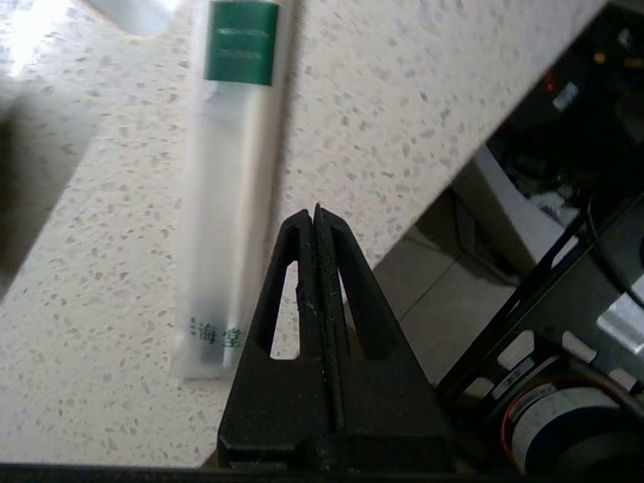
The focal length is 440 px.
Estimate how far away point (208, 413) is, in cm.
21.4
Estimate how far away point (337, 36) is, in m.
0.165
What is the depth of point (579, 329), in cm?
32.0
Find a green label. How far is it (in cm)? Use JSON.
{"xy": [241, 27], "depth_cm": 15.7}
